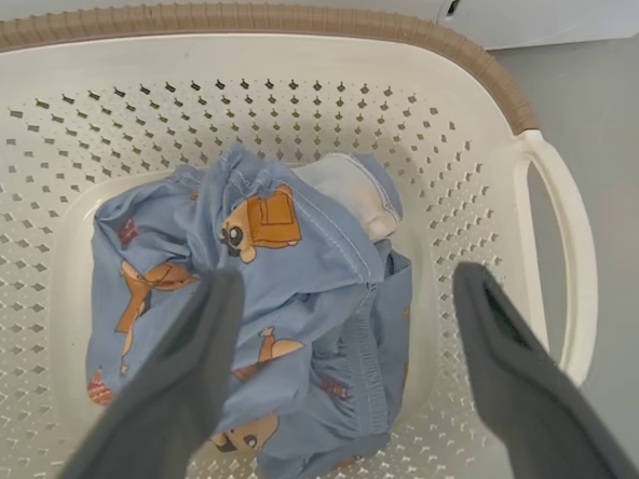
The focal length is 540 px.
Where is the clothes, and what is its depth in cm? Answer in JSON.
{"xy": [312, 243], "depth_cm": 24.8}
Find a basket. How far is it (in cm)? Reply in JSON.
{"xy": [171, 16], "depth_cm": 24.2}
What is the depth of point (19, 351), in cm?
28.0
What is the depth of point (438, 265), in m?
0.320
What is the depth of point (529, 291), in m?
0.232
